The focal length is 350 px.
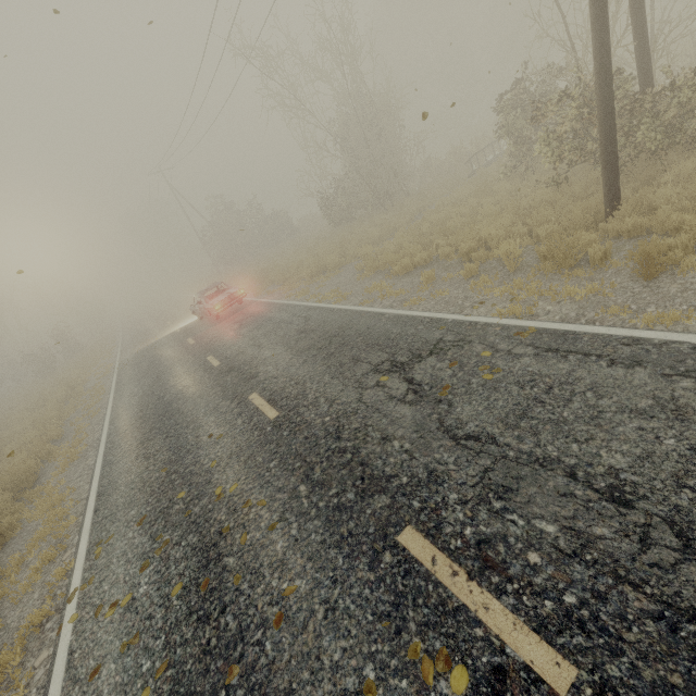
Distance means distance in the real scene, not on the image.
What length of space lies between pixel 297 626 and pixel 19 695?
378 centimetres

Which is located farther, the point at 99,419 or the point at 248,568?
the point at 99,419

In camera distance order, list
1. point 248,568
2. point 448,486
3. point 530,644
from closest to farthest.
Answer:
point 530,644 → point 448,486 → point 248,568

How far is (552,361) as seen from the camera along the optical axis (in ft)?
14.3

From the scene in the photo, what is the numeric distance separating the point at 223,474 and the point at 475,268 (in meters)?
6.78

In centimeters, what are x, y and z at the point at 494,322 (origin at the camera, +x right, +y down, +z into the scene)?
(245, -43, 582)

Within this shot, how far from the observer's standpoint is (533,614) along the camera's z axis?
2.35 metres

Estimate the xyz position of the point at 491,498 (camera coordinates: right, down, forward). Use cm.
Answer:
(130, 137, 317)

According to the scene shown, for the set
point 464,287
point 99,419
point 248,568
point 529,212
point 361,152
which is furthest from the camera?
point 361,152

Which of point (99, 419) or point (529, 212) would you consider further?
point (99, 419)

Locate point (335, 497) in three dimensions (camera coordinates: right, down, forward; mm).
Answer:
(-144, 1722, 4008)

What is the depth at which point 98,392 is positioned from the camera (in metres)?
15.9

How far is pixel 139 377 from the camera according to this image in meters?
14.0

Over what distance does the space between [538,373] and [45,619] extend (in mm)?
7508

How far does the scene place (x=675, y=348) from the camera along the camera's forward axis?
376 cm

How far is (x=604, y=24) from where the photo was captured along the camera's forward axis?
612cm

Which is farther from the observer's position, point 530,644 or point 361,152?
point 361,152

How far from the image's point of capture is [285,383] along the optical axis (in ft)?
23.7

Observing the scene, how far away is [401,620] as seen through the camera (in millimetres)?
2680

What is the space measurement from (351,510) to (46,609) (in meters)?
4.90

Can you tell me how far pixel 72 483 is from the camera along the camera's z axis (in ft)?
28.3
